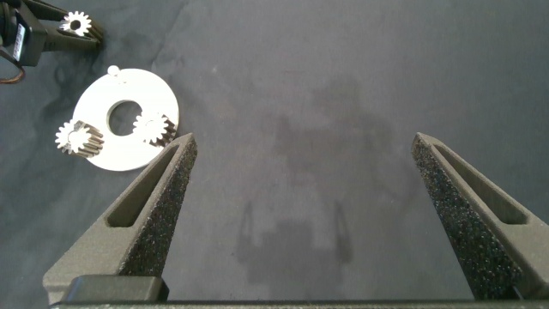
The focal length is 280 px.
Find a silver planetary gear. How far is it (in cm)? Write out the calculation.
Position in the image: (153, 125)
Edges: (149, 143), (160, 113)
Span in pixels = √((160 - 149)² + (143 - 113)²) = 32 px
Physical span ≈ 3.8 cm
Depth = focal length × physical span / span in pixels = 280 × 3.8 / 32 = 33.2 cm
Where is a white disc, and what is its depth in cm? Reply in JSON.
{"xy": [134, 85], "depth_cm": 37.0}
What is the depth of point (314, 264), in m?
0.323
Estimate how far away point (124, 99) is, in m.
0.369
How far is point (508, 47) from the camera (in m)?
0.375
